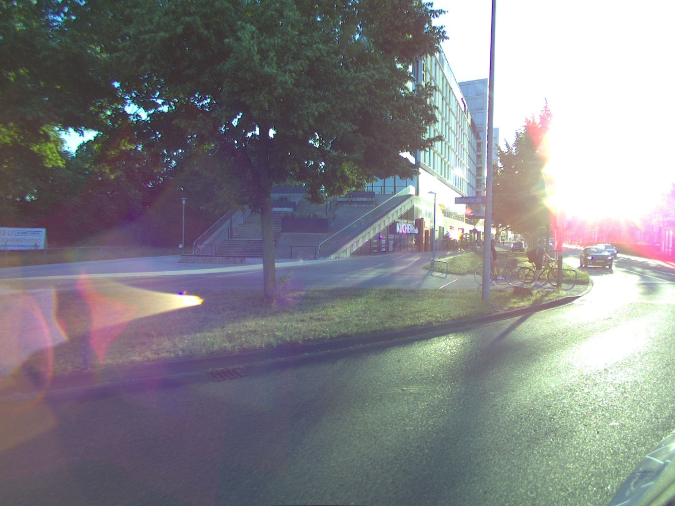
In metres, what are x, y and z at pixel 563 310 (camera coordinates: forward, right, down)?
(10.16, 5.36, 1.32)

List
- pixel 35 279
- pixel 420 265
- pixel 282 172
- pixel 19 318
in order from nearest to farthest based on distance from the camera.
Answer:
pixel 19 318
pixel 282 172
pixel 35 279
pixel 420 265

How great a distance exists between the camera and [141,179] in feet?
169

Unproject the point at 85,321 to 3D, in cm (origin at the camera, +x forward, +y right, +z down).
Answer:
(781, -479, 126)

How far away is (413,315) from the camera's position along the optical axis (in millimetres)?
8439

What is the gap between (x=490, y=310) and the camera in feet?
30.9

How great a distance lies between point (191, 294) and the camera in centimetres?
1167

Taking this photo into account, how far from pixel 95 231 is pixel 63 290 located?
109ft

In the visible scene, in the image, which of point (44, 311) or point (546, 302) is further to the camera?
point (546, 302)

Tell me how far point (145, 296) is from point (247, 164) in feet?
14.8

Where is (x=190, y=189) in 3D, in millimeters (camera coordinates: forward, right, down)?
(52637, -18680, -7737)

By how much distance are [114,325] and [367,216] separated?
3268 centimetres

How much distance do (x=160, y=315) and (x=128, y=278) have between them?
24.6ft

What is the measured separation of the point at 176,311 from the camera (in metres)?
9.07

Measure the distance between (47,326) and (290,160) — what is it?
18.3 feet

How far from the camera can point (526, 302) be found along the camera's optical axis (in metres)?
10.8

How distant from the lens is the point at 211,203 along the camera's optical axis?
9818mm

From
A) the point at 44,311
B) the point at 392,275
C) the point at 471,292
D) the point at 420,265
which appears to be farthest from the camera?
the point at 420,265

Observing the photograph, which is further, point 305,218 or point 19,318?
point 305,218

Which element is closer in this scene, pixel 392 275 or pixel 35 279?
pixel 35 279

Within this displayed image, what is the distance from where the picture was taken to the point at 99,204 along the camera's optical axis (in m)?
39.0

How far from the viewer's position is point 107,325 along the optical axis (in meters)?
7.33

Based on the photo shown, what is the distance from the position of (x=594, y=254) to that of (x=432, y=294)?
77.5 feet
